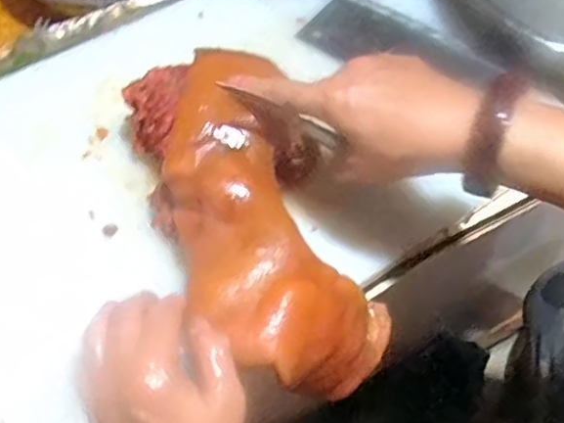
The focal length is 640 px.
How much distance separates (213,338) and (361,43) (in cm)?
32.9

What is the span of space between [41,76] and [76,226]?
0.562 feet

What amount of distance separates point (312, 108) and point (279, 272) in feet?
0.349

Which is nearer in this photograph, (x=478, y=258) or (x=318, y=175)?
(x=318, y=175)

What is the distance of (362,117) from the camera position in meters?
0.382

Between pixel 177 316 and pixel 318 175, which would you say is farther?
pixel 318 175

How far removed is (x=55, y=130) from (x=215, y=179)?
198mm

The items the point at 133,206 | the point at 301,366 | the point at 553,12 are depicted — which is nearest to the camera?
the point at 301,366

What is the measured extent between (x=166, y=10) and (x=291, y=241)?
11.91 inches

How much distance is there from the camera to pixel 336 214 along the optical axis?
0.502 meters

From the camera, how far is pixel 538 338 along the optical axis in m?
0.652

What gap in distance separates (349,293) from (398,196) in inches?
3.99

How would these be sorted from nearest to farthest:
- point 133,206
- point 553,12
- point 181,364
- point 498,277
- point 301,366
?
point 181,364
point 301,366
point 133,206
point 553,12
point 498,277

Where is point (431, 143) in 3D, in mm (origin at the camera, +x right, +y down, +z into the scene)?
(85, -39, 366)

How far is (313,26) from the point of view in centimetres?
59.0

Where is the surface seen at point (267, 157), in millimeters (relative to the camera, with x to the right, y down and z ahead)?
(-10, -37, 444)

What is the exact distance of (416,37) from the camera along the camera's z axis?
23.12 inches

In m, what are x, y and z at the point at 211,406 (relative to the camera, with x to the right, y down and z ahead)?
(-0.039, 0.107, 0.354)

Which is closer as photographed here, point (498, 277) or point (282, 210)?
point (282, 210)

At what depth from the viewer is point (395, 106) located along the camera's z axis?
1.242 ft

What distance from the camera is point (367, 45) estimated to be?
1.925 feet

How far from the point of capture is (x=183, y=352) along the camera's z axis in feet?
1.212

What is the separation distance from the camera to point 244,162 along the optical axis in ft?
1.421
